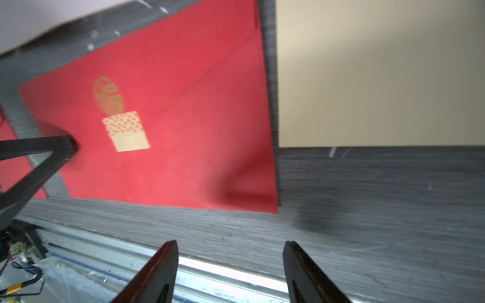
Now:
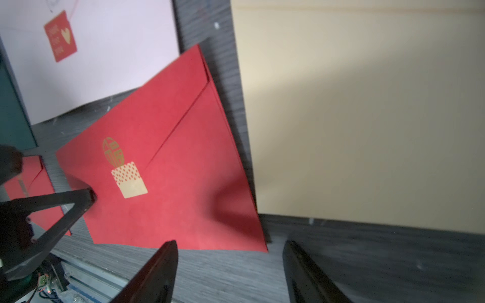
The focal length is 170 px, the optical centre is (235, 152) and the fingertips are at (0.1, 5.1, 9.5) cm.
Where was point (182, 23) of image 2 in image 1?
out of view
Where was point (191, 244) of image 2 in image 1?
[196, 203]
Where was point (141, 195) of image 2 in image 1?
[141, 149]
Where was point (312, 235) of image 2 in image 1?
[330, 168]
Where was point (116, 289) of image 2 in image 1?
[107, 249]
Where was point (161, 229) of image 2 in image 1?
[162, 188]
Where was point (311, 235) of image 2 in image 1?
[330, 168]
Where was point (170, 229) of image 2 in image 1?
[173, 188]
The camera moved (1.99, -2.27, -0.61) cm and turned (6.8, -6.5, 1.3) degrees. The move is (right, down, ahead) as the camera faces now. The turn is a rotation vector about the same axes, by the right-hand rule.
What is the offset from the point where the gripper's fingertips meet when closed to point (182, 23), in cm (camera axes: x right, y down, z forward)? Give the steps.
Same point in image 1: out of view, so can't triangulate
Depth ≈ 8.2 cm
Right of the camera ≈ -2.6 cm
Down from the camera ≈ -5.8 cm
From the fingertips = (right, down, depth) - fingertips = (-2.6, -5.8, 8.2) - (0.1, 5.1, 9.5) = (-2.7, -10.9, -1.3) cm
Between the fingers? no
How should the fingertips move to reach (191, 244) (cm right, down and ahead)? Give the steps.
Same point in image 1: (196, 203)
Lens distortion: small, but non-square pixels can throw off triangulation
Depth ≈ 12.8 cm
Right of the camera ≈ -3.3 cm
Down from the camera ≈ 6.5 cm
From the fingertips = (right, down, depth) - fingertips = (-3.3, 6.5, 12.8) - (0.1, 5.1, 9.5) = (-3.4, 1.4, 3.3) cm
Between the fingers? no
